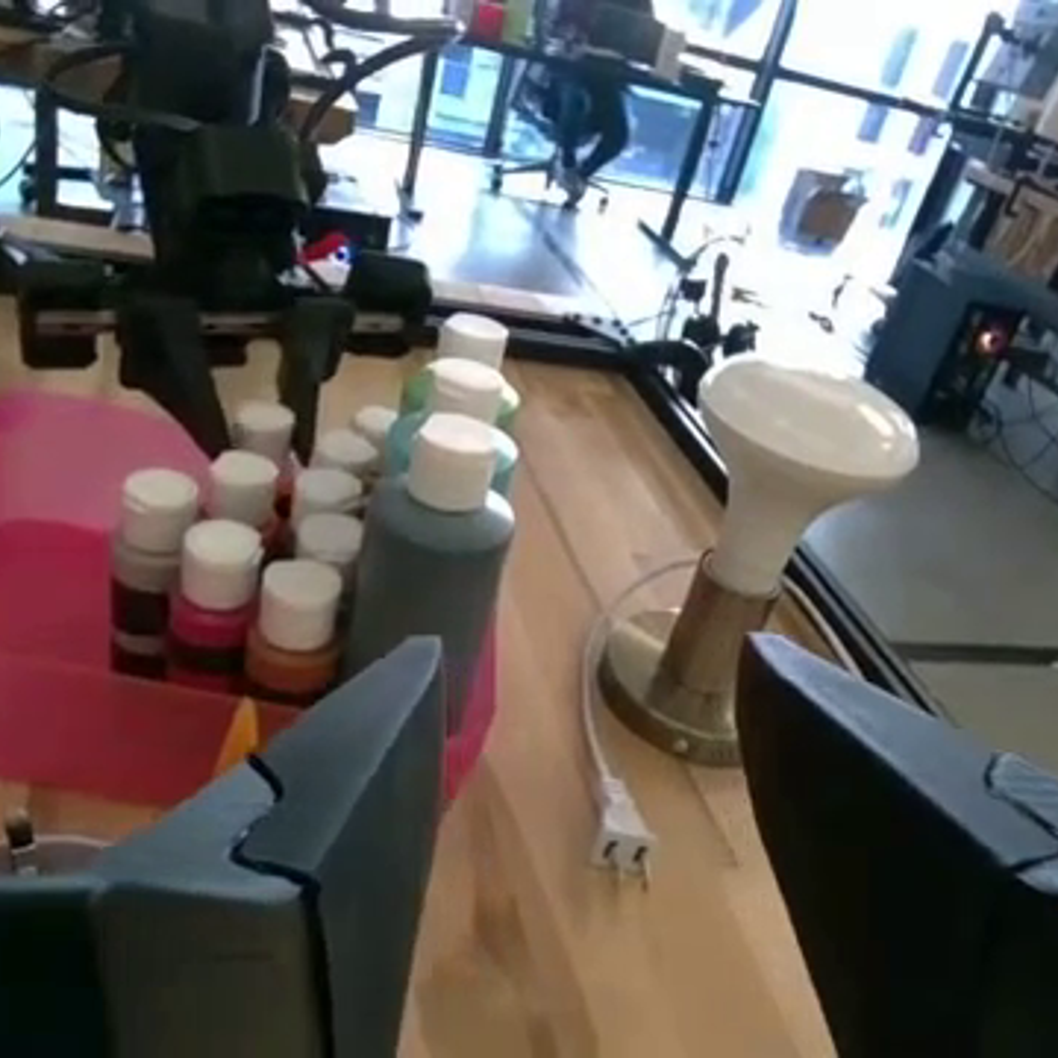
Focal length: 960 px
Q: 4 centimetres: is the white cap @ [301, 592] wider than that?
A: No.
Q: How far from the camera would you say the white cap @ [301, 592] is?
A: 32.2 centimetres.
